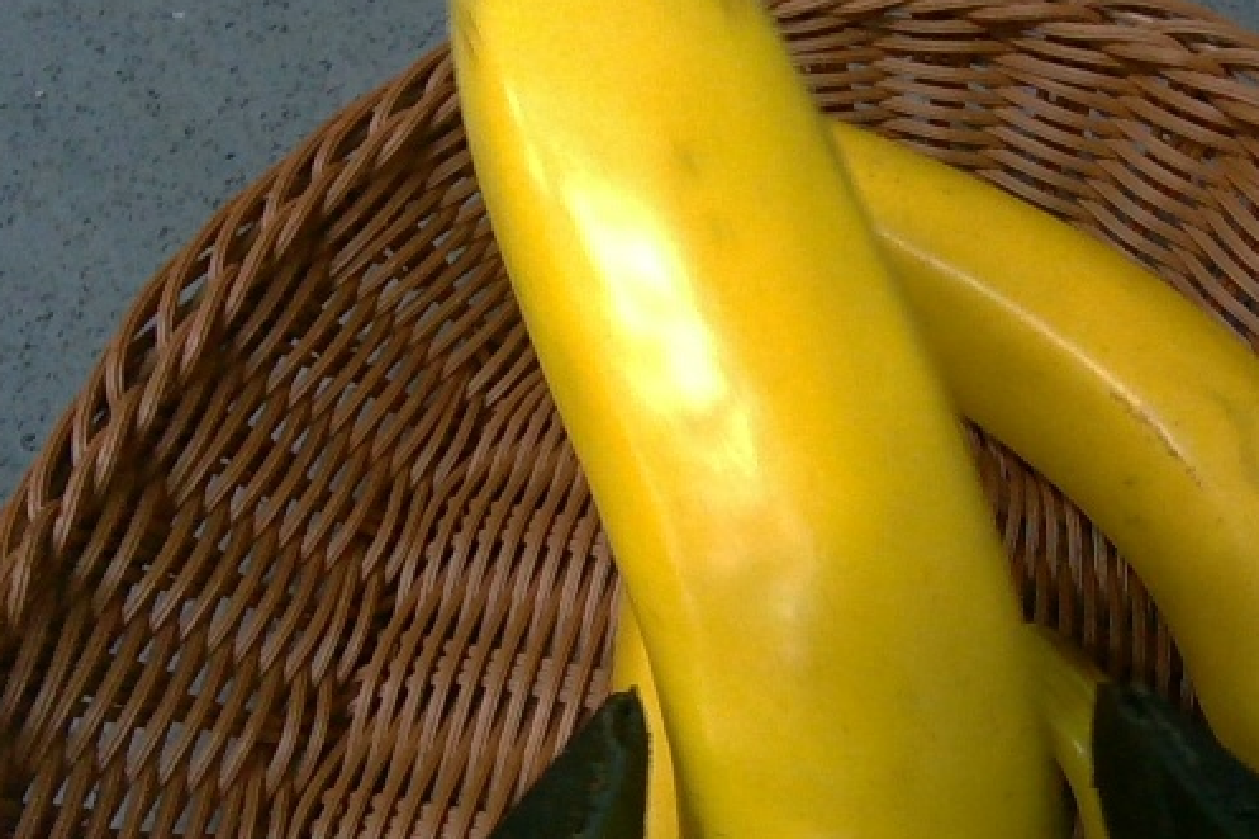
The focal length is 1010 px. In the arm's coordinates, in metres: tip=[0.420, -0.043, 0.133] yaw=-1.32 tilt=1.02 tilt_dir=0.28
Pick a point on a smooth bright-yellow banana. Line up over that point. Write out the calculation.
Smooth bright-yellow banana: at (753, 579)
Going straight down, the gripper lands at: (832, 712)
Error right in the image ≈ -0.007 m
Error up in the image ≈ 0.007 m
Image right, in the arm's axes = (cos(yaw), sin(yaw)) = (cos(-1.32), sin(-1.32)) = (0.248, -0.969)
Image up, in the arm's axes = (-sin(yaw), cos(yaw)) = (0.969, 0.248)
Move = error right * image right + error up * image up = -0.007 * (0.248, -0.969) + 0.007 * (0.969, 0.248) = (0.005, 0.009) m
Target = tip + move = (0.420, -0.043) + (0.005, 0.009) = (0.425, -0.034) m
Length of the move = sqrt(0.005^2 + 0.009^2) = 0.010 m
Lined up before the move (within 0.02 m)? 0.010 < 0.02, so yes
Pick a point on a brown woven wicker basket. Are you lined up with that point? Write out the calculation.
Brown woven wicker basket: at (246, 525)
Going straight down, the gripper lands at: (832, 712)
Error right in the image ≈ -0.108 m
Error up in the image ≈ 0.055 m
Image right, in the arm's axes = (cos(yaw), sin(yaw)) = (cos(-1.32), sin(-1.32)) = (0.248, -0.969)
Image up, in the arm's axes = (-sin(yaw), cos(yaw)) = (0.969, 0.248)
Move = error right * image right + error up * image up = -0.108 * (0.248, -0.969) + 0.055 * (0.969, 0.248) = (0.027, 0.118) m
Target = tip + move = (0.420, -0.043) + (0.027, 0.118) = (0.447, 0.075) m
Length of the move = sqrt(0.027^2 + 0.118^2) = 0.121 m
Lined up (within 0.02 m)? 0.121 >= 0.02, so no
